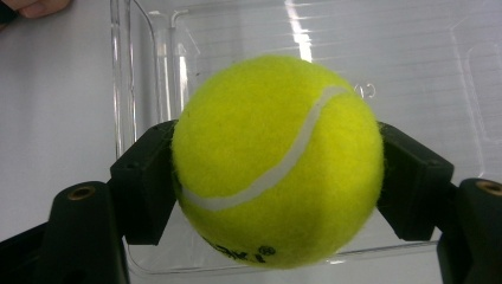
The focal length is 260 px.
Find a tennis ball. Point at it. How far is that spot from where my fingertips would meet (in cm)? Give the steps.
Where the fingertips would meet: pixel (270, 156), depth ~ 11.2 cm
Tennis ball: pixel (277, 150), depth ~ 6.5 cm
Ahead = object depth - fingertip depth = 6.5 - 11.2 = -4.7 cm
Right of the fingertips ~ -0.2 cm
Down from the fingertips ~ -0.4 cm
Total distance = sqrt(ahead**2 + right**2 + down**2) = sqrt((-4.7)**2 + (-0.2)**2 + (-0.4)**2) = 4.7 cm
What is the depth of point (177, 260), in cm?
16.7
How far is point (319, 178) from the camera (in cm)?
6.4
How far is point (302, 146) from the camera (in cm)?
6.5
